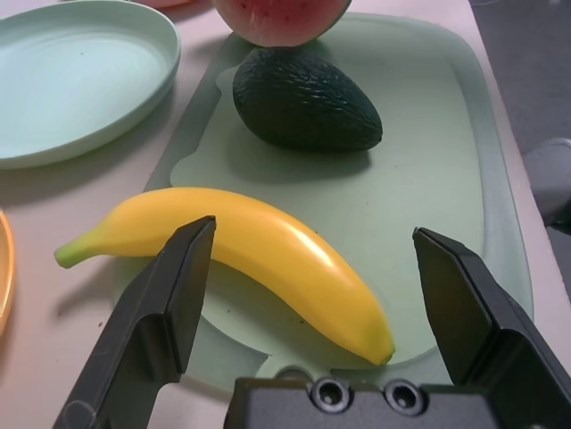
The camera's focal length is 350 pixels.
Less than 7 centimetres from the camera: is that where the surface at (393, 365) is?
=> no
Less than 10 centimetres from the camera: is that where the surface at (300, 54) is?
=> no
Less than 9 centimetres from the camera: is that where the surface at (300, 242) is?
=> no
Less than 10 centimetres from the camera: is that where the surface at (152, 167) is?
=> no
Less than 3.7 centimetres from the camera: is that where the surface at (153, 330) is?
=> no
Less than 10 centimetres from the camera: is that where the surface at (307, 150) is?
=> no
